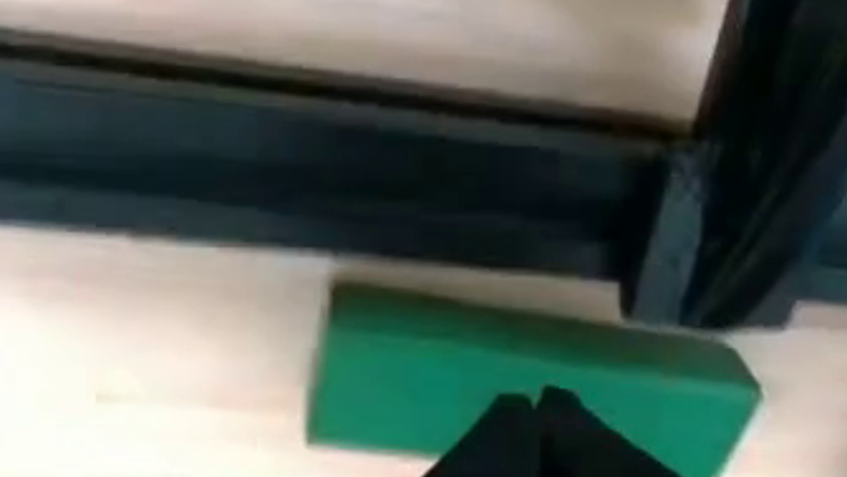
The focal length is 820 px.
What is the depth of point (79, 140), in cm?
9.7
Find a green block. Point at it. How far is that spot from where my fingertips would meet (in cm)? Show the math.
Where the fingertips would meet: pixel (540, 421), depth ≈ 10.9 cm
Green block: pixel (422, 354), depth ≈ 12.6 cm
Ahead = object depth - fingertip depth = 12.6 - 10.9 = 1.7 cm
Right of the fingertips ≈ -1.6 cm
Down from the fingertips ≈ -0.7 cm
Distance = √(ahead² + right² + down²) = √(1.7² + (-1.6)² + (-0.7)²) = 2.4 cm
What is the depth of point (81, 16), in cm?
10.7
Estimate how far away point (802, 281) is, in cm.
10.9
